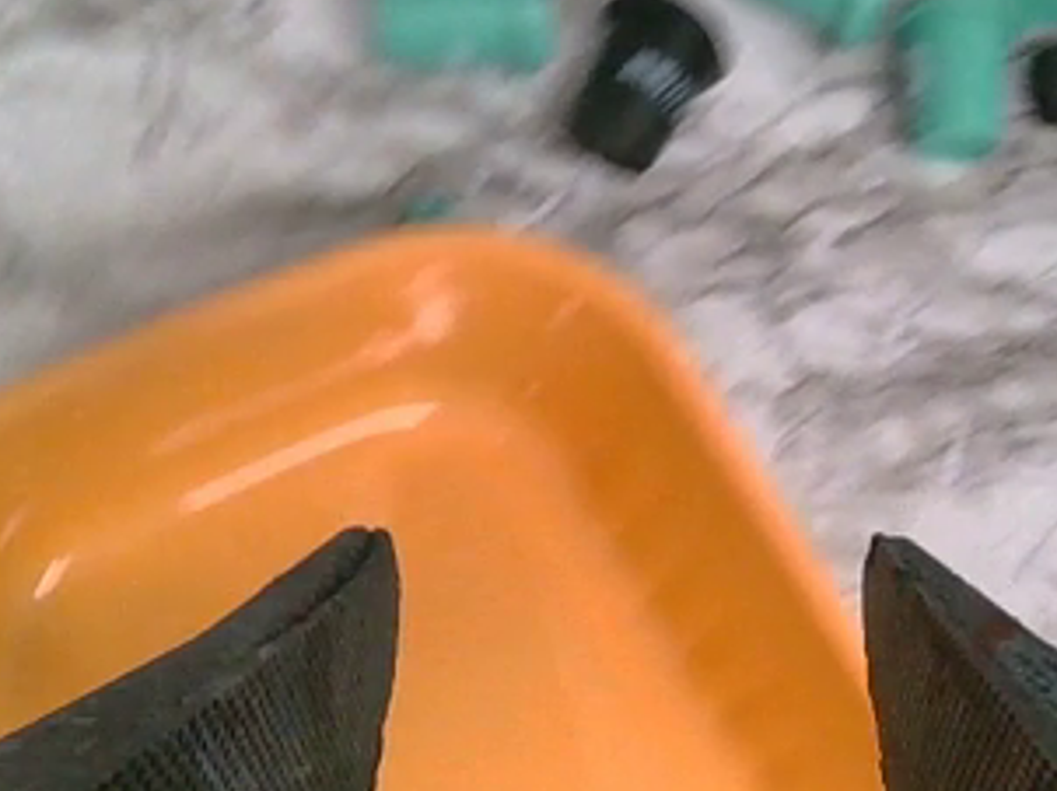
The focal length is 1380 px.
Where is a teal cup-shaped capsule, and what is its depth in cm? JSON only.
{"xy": [460, 8], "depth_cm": 34.0}
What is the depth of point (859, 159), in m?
0.391
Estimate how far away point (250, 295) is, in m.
0.255
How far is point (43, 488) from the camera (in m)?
0.258
